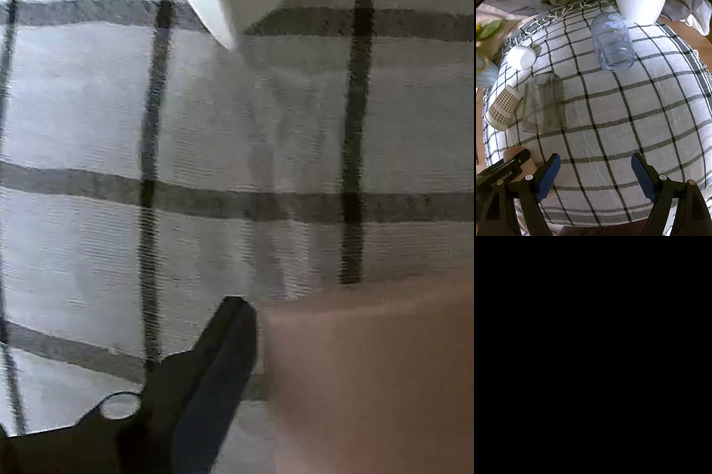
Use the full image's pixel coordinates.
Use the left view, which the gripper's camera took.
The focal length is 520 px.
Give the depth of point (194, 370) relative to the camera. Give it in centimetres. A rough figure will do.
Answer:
Around 9 cm.
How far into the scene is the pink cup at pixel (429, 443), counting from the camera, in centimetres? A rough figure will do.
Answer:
Around 9 cm.
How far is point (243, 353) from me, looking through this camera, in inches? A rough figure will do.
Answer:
Around 4 in.
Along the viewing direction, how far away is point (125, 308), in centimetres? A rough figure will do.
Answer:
Around 16 cm.
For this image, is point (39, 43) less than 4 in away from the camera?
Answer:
No.
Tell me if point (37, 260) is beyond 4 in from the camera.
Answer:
Yes.
